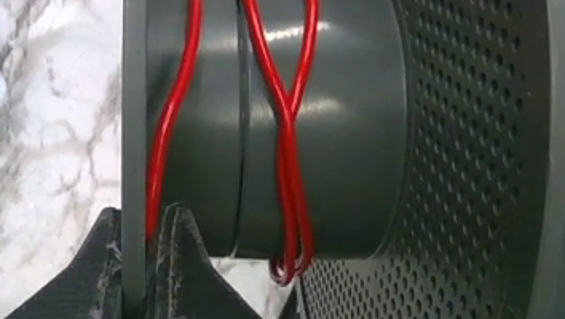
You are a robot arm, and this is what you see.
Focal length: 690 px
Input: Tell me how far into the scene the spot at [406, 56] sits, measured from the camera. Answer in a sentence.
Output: The distance between the lens and the spot at [406, 56] is 15.9 cm.
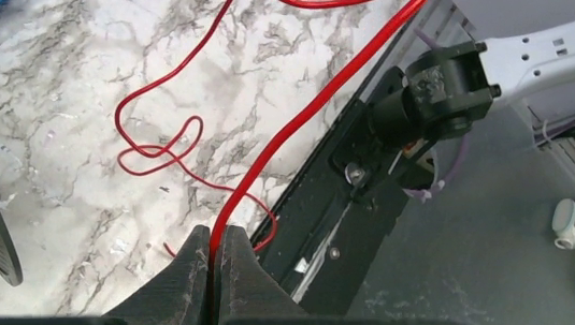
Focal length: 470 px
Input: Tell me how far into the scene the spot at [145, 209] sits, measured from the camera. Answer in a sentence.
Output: The distance between the lens and the spot at [145, 209] is 39.8 cm.
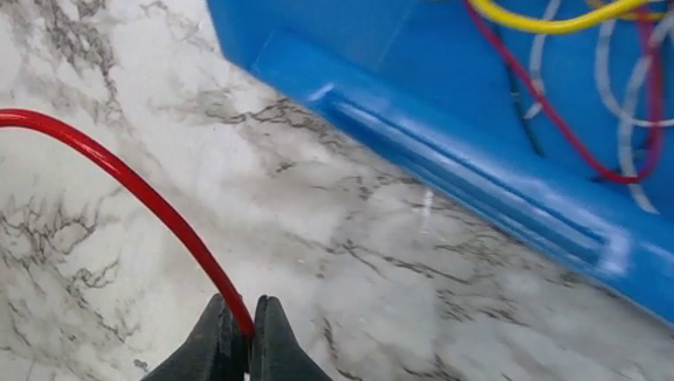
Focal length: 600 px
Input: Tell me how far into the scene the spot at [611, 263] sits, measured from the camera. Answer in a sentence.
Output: The distance between the lens and the spot at [611, 263] is 11.6 cm.
